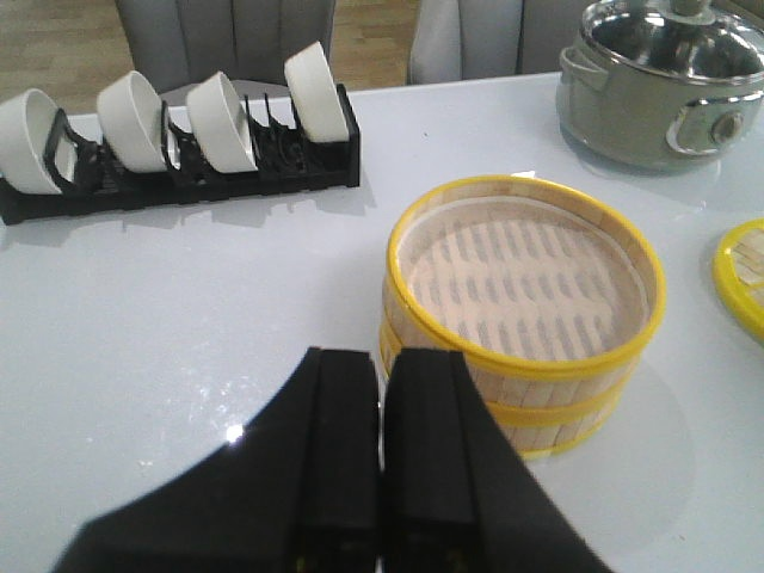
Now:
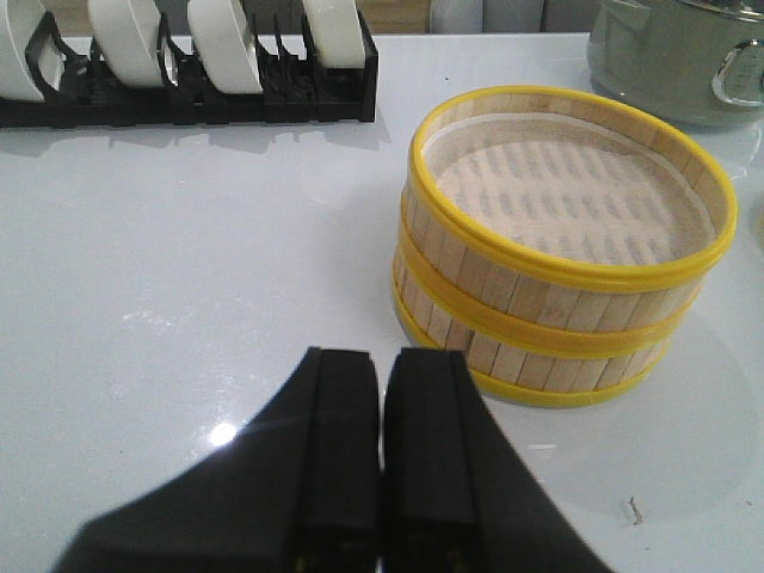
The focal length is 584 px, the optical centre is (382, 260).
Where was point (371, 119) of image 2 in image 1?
[357, 184]
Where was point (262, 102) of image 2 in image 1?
[257, 178]
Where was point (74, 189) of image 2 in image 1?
[95, 276]
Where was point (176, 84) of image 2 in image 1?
[178, 166]
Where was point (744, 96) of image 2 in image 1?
[696, 146]
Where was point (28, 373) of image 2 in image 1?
[72, 460]
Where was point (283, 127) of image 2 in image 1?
[278, 198]
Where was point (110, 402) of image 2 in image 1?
[143, 483]
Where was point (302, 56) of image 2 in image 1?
[292, 126]
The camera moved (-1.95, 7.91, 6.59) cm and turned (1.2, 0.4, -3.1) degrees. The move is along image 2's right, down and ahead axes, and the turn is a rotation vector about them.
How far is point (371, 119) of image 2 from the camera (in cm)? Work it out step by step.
In image 1: (357, 184)
Lens distortion: small
Without the rotation = (357, 184) rotated by (-1.2, -0.4, 3.1) degrees = (357, 195)
Disparity in y = 195 - 119 = 76 px
Pixels from centre = 195 - 260 = -65 px
Depth = (focal length · move down - pixels from centre · move ahead) / disparity = (584 · 7.91 - (-65) · 6.59) / 76 = (4619.44 - (-428.35)) / 76 = 5047.79 / 76 = 66.4 cm
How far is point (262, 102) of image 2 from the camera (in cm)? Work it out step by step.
In image 1: (257, 178)
Lens distortion: small
Without the rotation = (257, 178) rotated by (-1.2, -0.4, 3.1) degrees = (257, 184)
Disparity in y = 184 - 102 = 82 px
Pixels from centre = 184 - 260 = -76 px
Depth = (focal length · move down - pixels from centre · move ahead) / disparity = (584 · 7.91 - (-76) · 6.59) / 82 = (4619.44 - (-500.84)) / 82 = 5120.28 / 82 = 62.4 cm
